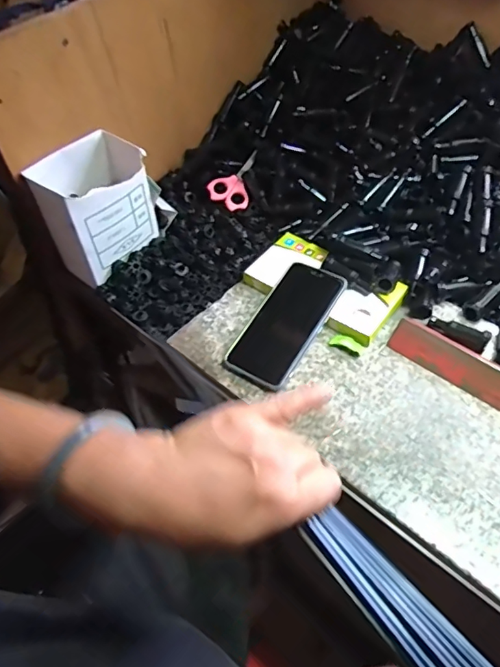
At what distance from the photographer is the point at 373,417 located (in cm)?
50.5

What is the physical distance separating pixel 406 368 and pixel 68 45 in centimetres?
51.4

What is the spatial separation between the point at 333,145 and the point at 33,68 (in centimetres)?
38.9

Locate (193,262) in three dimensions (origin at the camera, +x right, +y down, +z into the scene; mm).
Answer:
(-77, -96, 675)

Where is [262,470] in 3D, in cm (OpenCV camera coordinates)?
(0.7, 7.4, 27.1)

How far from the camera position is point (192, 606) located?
62.3cm

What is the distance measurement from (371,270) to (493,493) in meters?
0.27

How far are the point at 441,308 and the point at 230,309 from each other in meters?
0.25

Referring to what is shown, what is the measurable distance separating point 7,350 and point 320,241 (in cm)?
98.0

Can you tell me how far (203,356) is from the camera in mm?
571

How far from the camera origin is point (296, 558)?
98.0 centimetres

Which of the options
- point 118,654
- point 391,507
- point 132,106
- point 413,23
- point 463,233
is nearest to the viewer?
point 118,654

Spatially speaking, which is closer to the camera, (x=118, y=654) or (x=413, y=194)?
(x=118, y=654)

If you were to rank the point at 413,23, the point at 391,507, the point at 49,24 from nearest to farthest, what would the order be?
1. the point at 391,507
2. the point at 49,24
3. the point at 413,23

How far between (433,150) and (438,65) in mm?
174

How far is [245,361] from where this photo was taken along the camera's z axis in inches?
21.60

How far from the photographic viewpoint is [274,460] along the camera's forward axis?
0.910 feet

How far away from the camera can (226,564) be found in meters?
0.64

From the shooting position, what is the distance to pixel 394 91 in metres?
0.73

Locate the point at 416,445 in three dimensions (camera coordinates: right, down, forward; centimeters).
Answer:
(16.1, 10.8, 48.2)

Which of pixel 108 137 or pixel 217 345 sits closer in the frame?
pixel 217 345

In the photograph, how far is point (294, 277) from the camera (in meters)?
0.60
